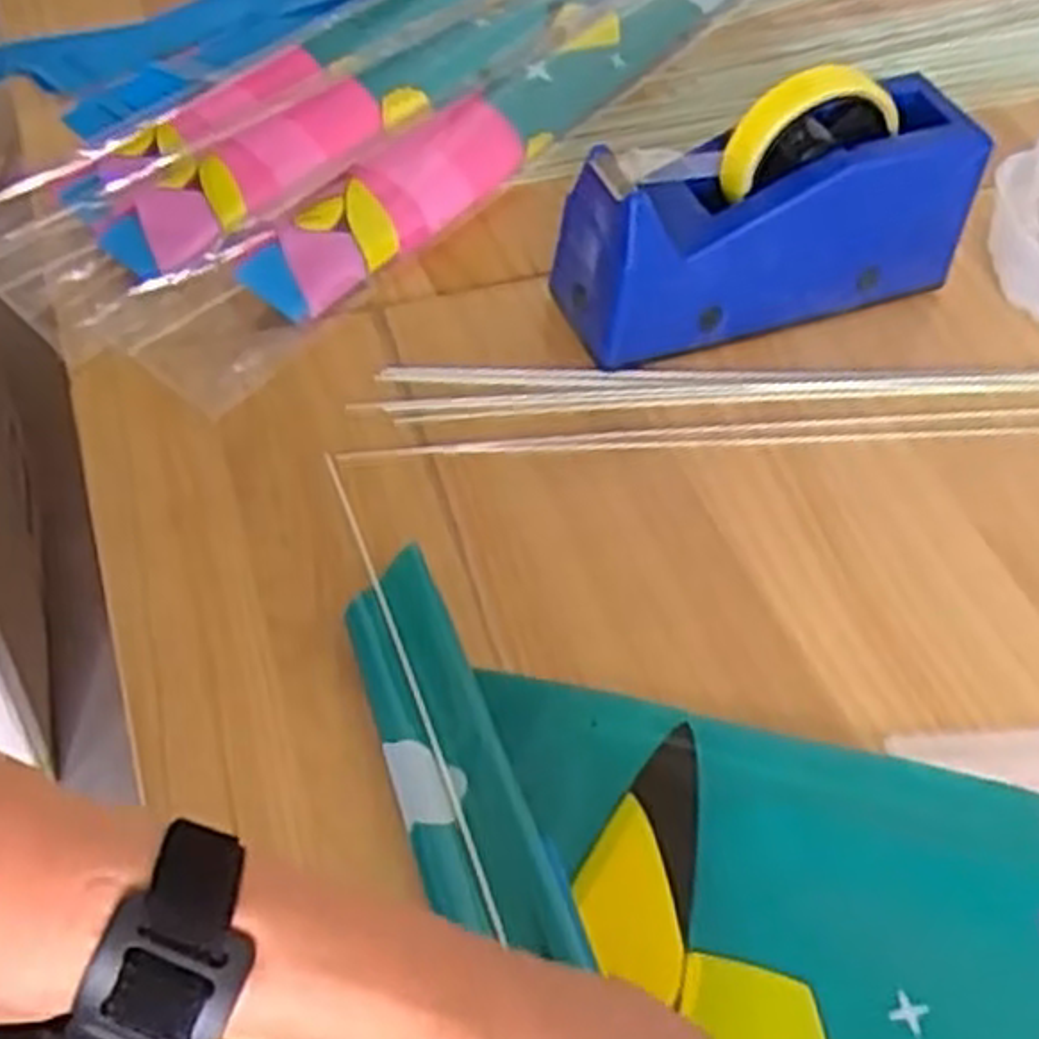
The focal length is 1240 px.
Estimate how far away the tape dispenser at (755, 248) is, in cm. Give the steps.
Endpoints: (550, 270), (985, 169)
Actual size ≈ 21.8 cm
Size in the image = √((985 - 550)² + (270 - 169)²) = 447 px
Depth = focal length · actual size / size in the image = 1240 · 21.8 / 447 = 60.5 cm
